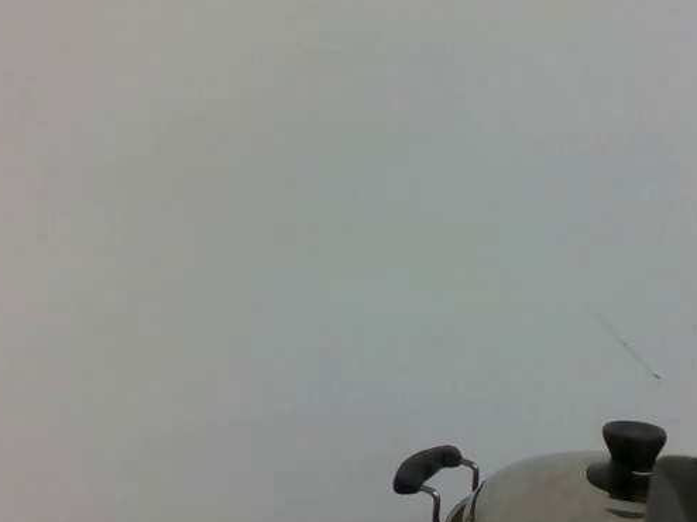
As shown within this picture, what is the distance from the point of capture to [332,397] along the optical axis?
67.8 centimetres

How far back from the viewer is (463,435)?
71.3 cm

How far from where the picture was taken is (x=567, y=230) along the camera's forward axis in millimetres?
705

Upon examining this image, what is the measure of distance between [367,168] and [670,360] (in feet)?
1.093

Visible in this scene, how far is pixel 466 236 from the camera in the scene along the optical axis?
2.240ft

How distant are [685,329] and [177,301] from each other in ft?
1.455

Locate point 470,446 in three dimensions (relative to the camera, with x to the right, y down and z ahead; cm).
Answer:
(10.4, 15.9, 71.7)

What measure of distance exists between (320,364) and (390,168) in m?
0.163

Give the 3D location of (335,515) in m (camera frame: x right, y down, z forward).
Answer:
(-0.011, 0.211, 0.697)

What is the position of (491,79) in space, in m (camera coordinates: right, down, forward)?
(0.111, -0.140, 0.666)

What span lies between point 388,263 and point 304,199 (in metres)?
0.085

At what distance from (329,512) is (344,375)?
4.63 inches

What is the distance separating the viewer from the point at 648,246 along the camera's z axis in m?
0.727

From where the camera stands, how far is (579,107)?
688mm

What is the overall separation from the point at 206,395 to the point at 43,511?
0.144 m

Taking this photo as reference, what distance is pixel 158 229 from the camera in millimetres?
622

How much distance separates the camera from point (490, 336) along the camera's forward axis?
0.704 meters

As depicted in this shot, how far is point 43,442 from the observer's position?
62.7 centimetres
